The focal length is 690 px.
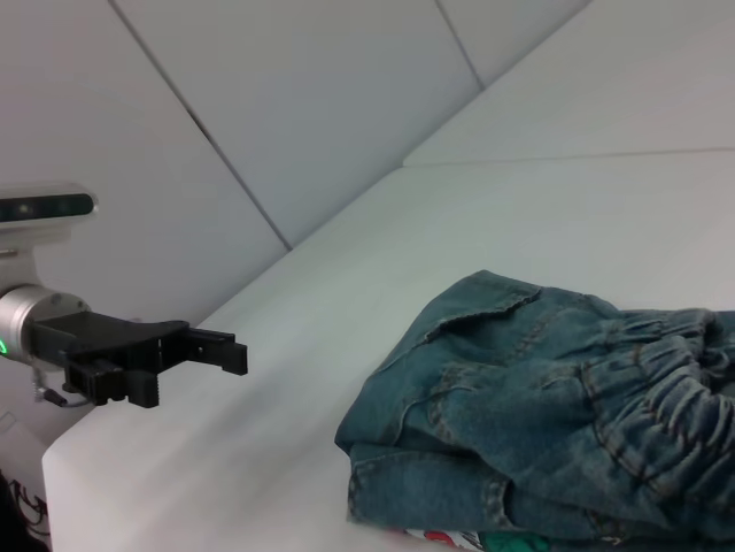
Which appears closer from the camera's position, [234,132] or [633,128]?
[633,128]

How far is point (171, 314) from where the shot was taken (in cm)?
93.7

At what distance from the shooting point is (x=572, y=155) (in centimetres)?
70.9

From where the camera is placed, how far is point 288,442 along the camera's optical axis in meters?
0.56

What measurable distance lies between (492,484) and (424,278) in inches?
12.76

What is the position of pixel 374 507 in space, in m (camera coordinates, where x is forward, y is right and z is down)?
(0.413, 0.000, 0.136)

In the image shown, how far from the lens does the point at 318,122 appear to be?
0.97m

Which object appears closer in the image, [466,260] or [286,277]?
[466,260]

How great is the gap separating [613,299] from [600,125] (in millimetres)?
323

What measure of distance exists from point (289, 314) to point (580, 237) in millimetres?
354

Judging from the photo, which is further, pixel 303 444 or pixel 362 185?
pixel 362 185

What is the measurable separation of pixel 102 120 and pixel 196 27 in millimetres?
166

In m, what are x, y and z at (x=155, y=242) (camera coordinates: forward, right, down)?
(0.900, -0.283, -0.047)

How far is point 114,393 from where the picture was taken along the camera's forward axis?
422 mm

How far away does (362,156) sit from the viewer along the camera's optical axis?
3.337 feet

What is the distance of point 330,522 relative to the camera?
17.58 inches

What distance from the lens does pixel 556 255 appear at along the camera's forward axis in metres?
0.56
